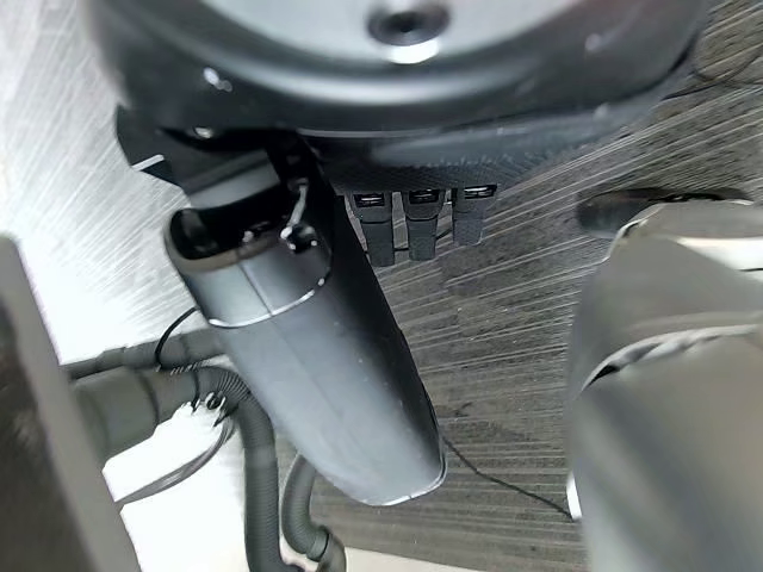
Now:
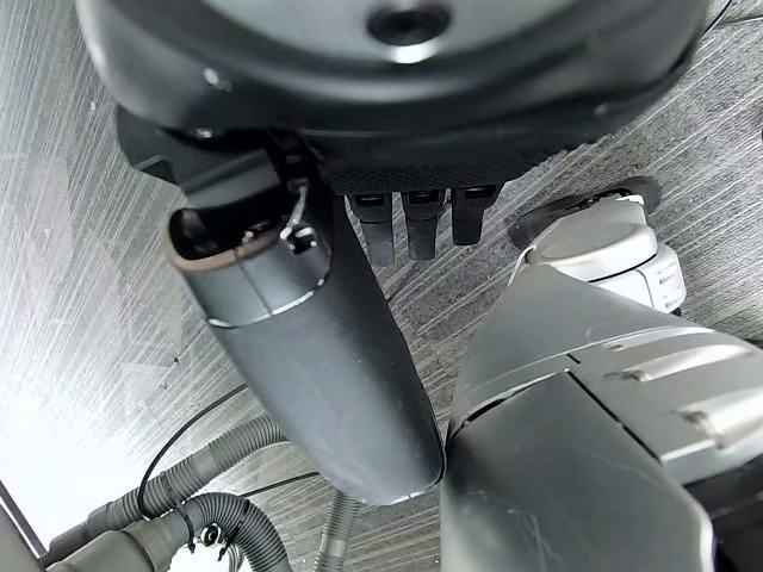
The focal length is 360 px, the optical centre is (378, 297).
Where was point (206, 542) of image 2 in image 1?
[208, 406]
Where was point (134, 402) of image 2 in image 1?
[146, 270]
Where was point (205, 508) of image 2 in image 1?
[214, 377]
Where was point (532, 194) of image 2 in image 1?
[617, 175]
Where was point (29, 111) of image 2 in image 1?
out of view
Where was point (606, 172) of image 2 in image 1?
[703, 174]
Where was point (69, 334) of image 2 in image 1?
[97, 185]
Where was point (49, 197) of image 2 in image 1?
hidden
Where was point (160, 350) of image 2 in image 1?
hidden
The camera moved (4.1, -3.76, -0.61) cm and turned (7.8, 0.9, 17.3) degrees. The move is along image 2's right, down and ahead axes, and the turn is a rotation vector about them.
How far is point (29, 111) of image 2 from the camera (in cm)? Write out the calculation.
In image 1: out of view, so can't triangulate
Estimated depth: about 101.1 cm
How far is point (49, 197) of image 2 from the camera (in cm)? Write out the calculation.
In image 1: hidden, so can't triangulate
Estimated depth: about 107.8 cm
